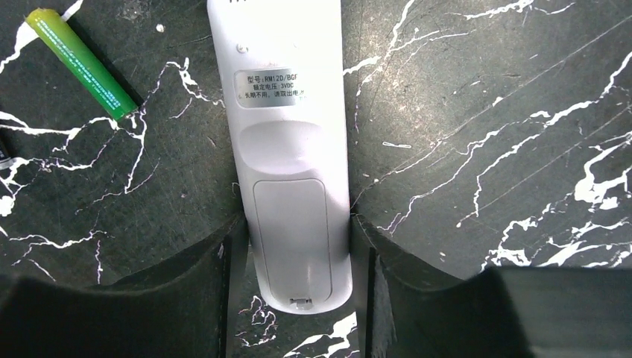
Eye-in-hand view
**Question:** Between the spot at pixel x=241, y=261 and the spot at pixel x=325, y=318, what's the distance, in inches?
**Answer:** 3.2

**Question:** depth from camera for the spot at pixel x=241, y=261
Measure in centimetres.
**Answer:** 12.3

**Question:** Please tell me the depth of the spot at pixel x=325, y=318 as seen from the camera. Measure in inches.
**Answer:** 7.1

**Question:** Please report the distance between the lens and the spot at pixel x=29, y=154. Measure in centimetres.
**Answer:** 14.1

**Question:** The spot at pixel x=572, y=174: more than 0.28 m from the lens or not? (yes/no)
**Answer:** no

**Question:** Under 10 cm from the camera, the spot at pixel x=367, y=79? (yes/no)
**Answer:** no

